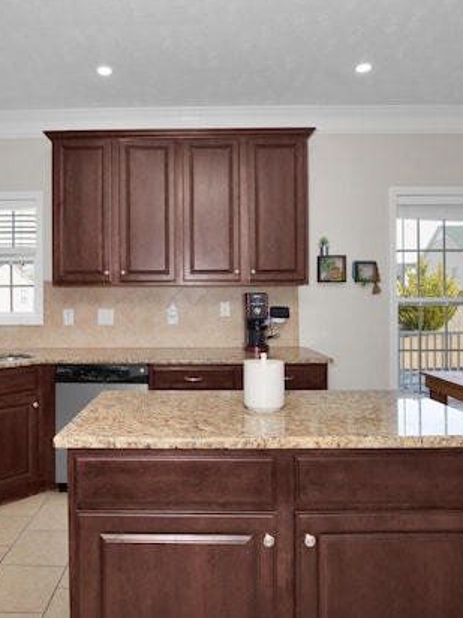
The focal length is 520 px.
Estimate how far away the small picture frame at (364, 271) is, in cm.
399.4
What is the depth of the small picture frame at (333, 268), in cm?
399.4
